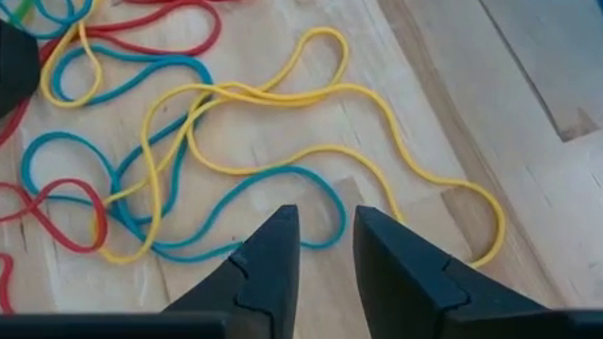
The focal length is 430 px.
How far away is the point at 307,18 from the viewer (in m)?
0.200

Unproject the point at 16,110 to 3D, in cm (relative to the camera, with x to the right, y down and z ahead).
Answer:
(-13.2, -2.7, 19.3)

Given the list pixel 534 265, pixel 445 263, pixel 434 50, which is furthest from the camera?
pixel 434 50

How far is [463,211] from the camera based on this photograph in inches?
6.91

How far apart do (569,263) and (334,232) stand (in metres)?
0.092

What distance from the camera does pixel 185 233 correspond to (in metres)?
0.178

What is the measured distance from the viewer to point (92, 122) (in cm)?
19.1

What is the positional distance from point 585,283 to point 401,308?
5.10 inches

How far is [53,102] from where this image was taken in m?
0.191

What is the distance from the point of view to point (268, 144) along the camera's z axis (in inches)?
7.31

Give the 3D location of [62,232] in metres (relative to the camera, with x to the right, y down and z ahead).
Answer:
(-0.102, 0.027, 0.180)

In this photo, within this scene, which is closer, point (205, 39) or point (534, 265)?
point (534, 265)

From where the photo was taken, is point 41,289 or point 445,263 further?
point 41,289

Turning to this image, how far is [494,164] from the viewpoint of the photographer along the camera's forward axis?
7.07 inches

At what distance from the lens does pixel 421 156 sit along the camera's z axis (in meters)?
0.182

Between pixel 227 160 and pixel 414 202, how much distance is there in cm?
8.1

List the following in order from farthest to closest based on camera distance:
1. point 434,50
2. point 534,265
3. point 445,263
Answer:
point 434,50
point 534,265
point 445,263

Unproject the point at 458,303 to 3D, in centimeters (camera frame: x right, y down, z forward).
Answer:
(2.2, 1.9, 6.2)

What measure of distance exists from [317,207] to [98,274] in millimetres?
94

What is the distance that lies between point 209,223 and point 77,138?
72 mm

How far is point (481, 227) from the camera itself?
174 millimetres

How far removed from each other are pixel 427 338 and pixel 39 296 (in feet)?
0.551

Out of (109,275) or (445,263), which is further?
(109,275)
